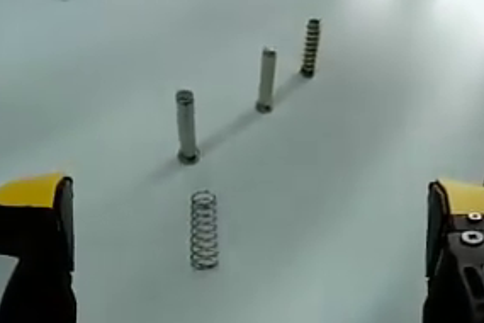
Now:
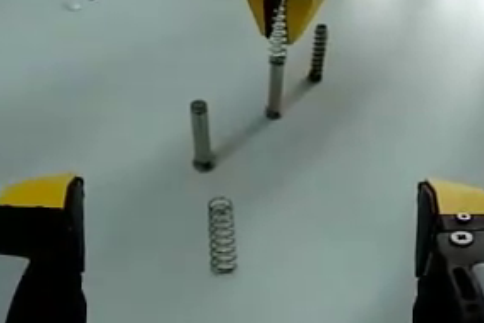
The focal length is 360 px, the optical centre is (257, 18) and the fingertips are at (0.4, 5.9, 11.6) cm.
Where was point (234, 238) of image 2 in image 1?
[216, 233]
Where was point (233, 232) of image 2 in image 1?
[216, 227]
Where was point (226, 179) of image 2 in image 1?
[211, 172]
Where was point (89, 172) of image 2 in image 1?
[73, 164]
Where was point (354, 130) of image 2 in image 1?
[348, 126]
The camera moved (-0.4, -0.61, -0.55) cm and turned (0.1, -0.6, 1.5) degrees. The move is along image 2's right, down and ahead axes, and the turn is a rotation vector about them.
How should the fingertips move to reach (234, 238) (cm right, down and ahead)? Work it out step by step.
In image 1: (216, 233)
Lens distortion: too large to triangulate
Depth ≈ 19.8 cm
Right of the camera ≈ -1.5 cm
Down from the camera ≈ 14.0 cm
From the fingertips = (right, down, depth) - fingertips = (-1.5, 14.0, 19.8) - (0.4, 5.9, 11.6) = (-1.9, 8.1, 8.2) cm
Between the fingers? no
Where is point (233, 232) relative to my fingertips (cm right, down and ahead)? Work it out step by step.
In image 1: (216, 227)
Lens distortion: too large to triangulate
Depth ≈ 20.2 cm
Right of the camera ≈ -1.5 cm
Down from the camera ≈ 13.7 cm
From the fingertips = (right, down, depth) - fingertips = (-1.5, 13.7, 20.2) - (0.4, 5.9, 11.6) = (-1.9, 7.8, 8.6) cm
Between the fingers? no
